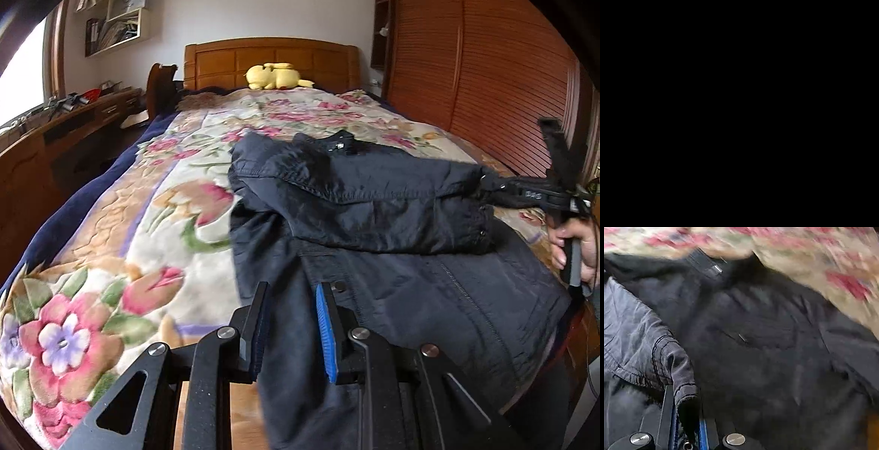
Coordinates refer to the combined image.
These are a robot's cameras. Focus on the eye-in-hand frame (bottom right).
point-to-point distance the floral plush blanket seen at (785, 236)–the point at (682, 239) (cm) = 35.3
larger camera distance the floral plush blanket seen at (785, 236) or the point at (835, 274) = floral plush blanket seen at (785, 236)
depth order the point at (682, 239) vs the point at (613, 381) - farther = point at (682, 239)
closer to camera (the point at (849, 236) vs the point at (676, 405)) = point at (676, 405)
